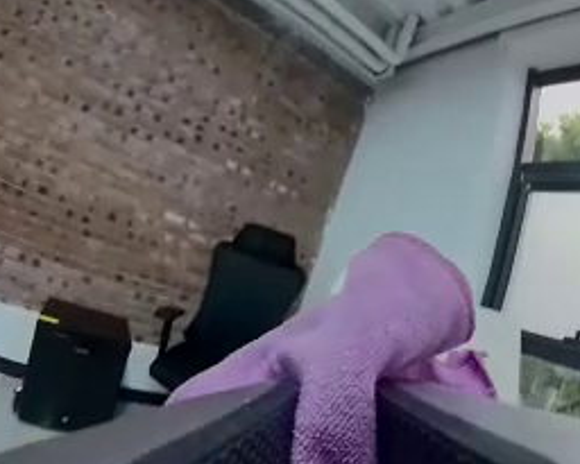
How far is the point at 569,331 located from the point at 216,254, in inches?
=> Approximately 68.3 inches.
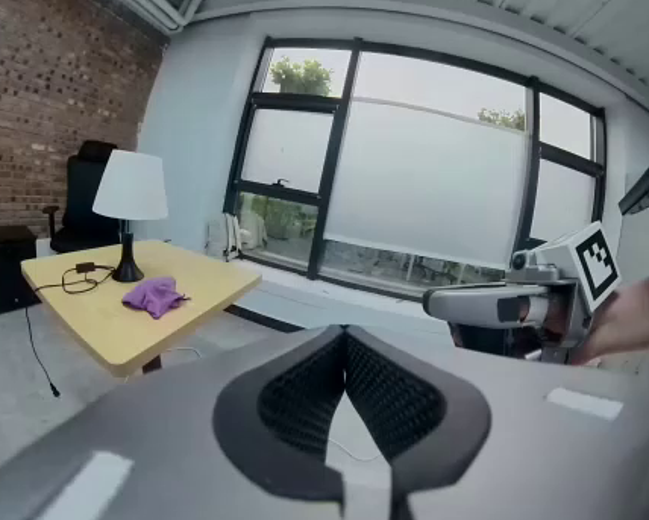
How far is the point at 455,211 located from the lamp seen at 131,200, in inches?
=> Approximately 76.9 inches.
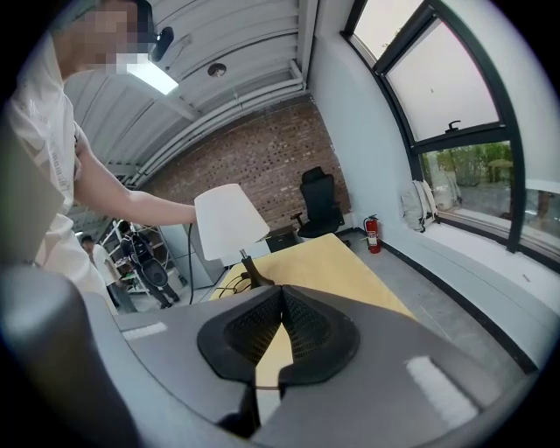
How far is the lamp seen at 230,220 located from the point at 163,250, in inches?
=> Approximately 133.2 inches.
